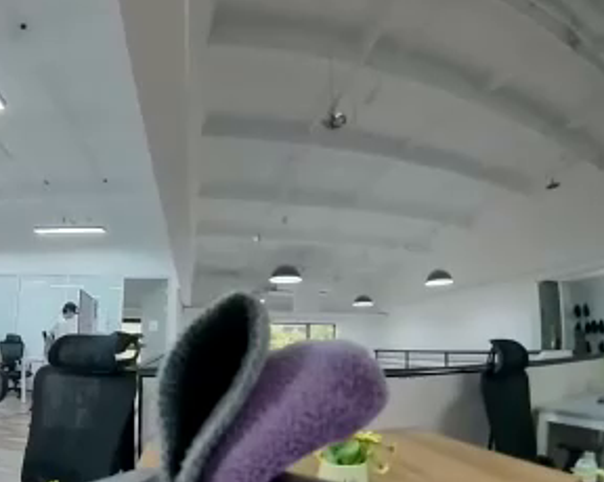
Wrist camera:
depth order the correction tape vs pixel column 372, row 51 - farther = Not in frame
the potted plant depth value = 0.69 metres
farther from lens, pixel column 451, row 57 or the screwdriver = Not in this picture
